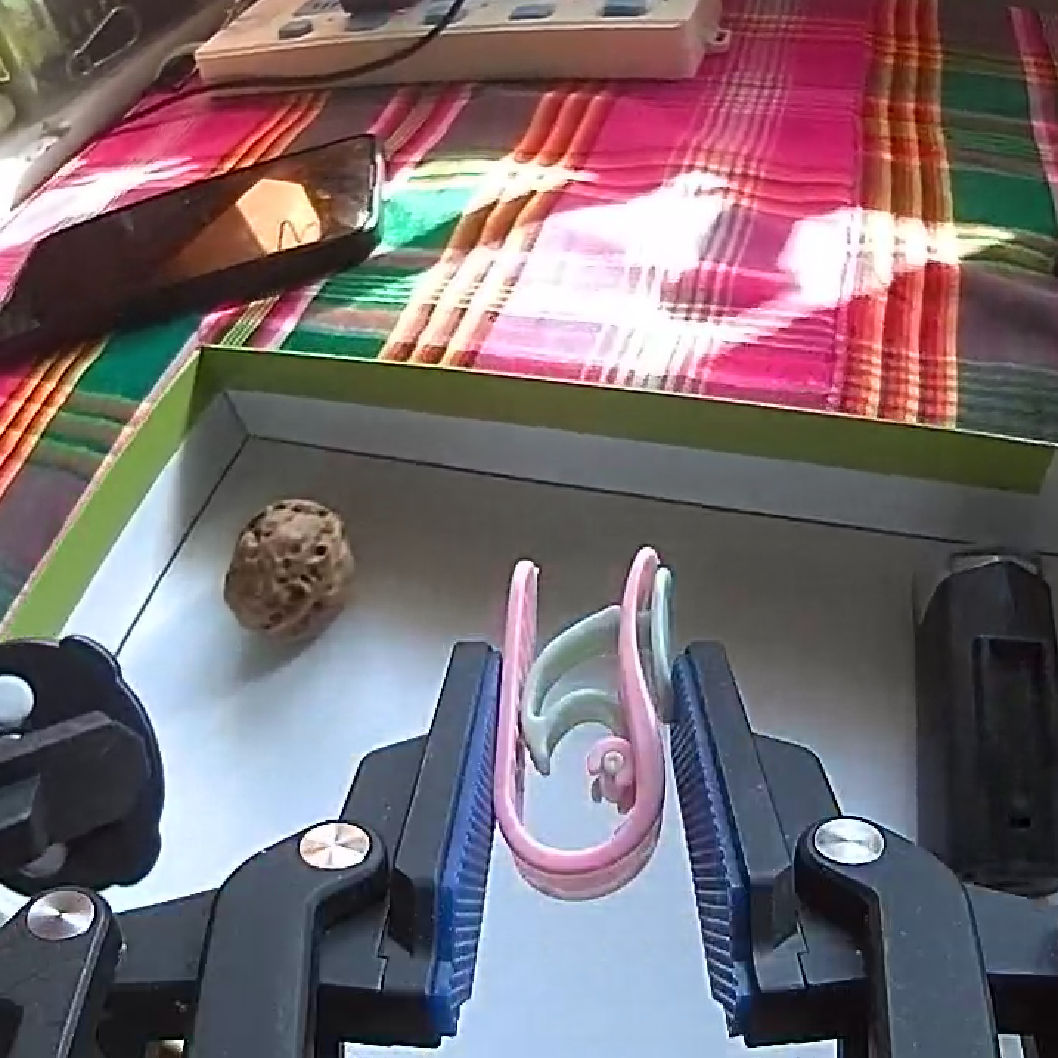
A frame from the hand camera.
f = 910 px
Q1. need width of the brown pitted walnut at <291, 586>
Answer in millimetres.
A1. 26 mm

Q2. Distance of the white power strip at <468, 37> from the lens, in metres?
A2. 0.357 m

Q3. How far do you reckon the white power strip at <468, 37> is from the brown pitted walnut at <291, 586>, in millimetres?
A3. 268 mm

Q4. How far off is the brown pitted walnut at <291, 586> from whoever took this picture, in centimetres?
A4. 18.2 cm

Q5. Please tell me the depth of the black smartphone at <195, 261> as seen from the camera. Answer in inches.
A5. 11.4 in

